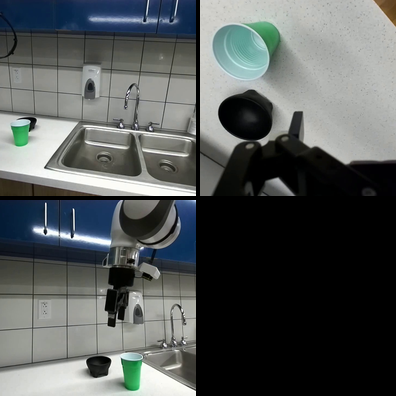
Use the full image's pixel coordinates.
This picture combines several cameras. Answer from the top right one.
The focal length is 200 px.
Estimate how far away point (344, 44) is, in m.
0.398
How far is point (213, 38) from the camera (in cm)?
29.8
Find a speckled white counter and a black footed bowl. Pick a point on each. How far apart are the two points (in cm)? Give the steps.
Speckled white counter: pixel (350, 81), depth ~ 43.5 cm
Black footed bowl: pixel (246, 115), depth ~ 48.4 cm
Difference in the image plane ~ 25.6 cm
Depth difference = 48.4 - 43.5 = 4.9 cm
Total distance = sqrt(difference in the image plane**2 + depth difference**2) = sqrt(25.6**2 + 4.9**2) = 26.1 cm
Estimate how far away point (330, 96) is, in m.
0.460
